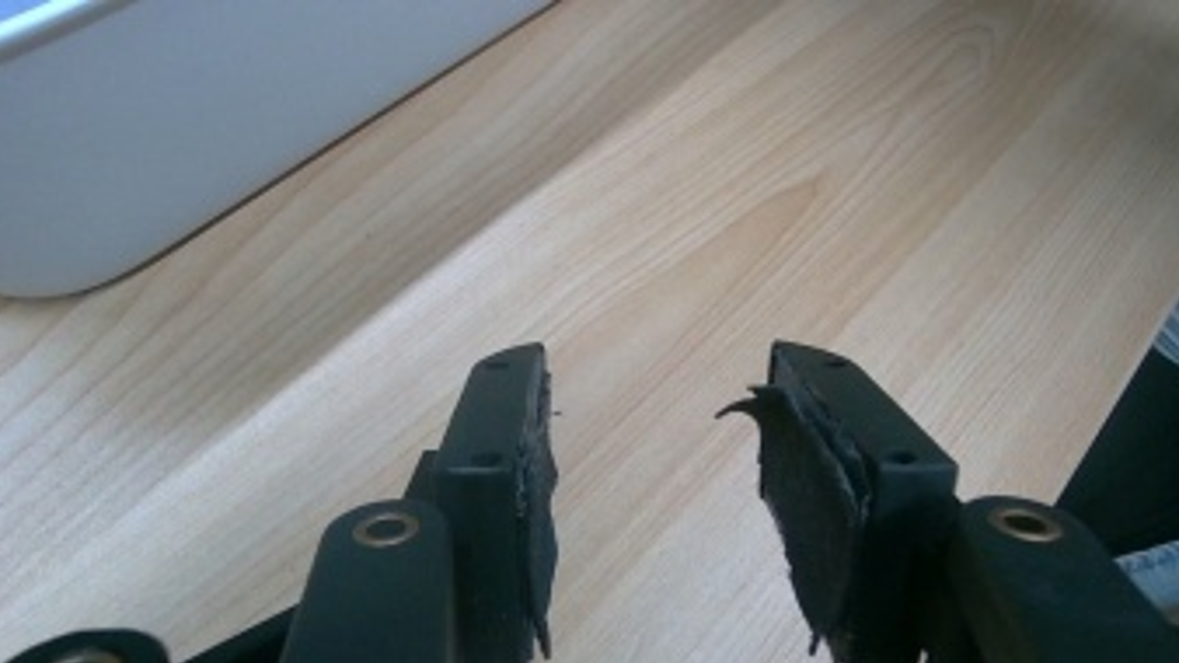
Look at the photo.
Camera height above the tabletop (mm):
186
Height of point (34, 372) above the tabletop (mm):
0
